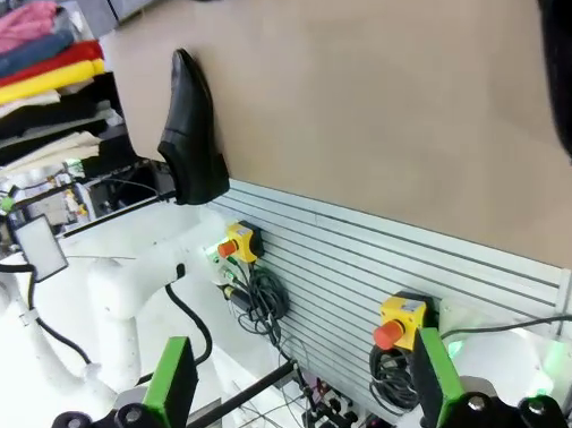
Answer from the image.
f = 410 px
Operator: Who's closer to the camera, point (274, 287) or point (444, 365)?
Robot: point (444, 365)
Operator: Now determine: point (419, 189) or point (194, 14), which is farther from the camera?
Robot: point (194, 14)
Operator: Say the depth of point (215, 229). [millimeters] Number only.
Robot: 1107
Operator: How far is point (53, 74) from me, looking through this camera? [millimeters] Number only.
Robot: 1638
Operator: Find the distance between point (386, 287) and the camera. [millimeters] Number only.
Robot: 717
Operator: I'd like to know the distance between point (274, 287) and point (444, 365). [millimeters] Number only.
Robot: 931
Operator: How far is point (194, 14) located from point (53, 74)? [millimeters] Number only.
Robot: 1414
